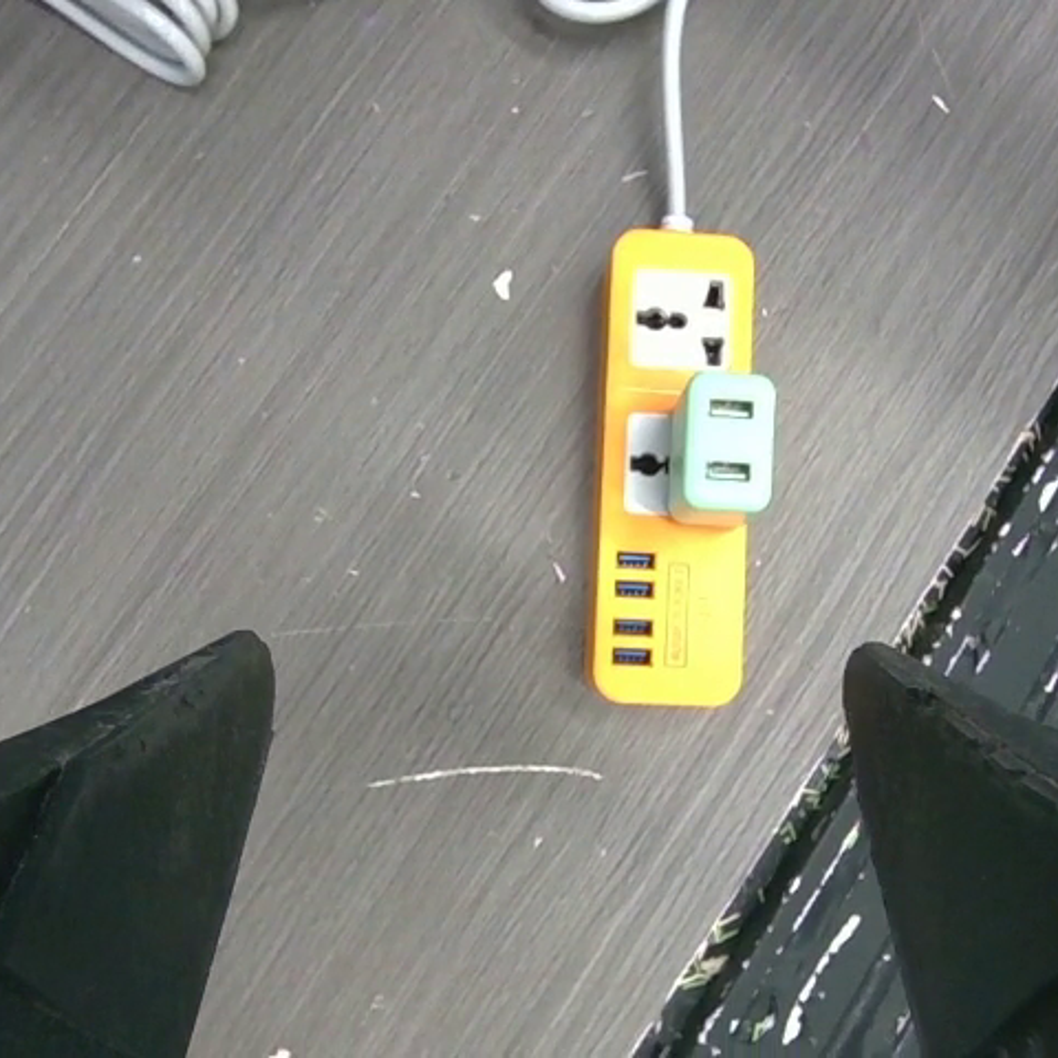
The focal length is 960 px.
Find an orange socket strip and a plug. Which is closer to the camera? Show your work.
Orange socket strip: pixel (671, 567), depth ≈ 31.0 cm
Plug: pixel (730, 402), depth ≈ 27.0 cm
Compare the depths: 27.0 < 31.0
Closer: plug
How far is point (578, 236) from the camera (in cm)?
35.0
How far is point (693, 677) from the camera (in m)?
0.307
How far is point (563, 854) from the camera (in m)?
0.329
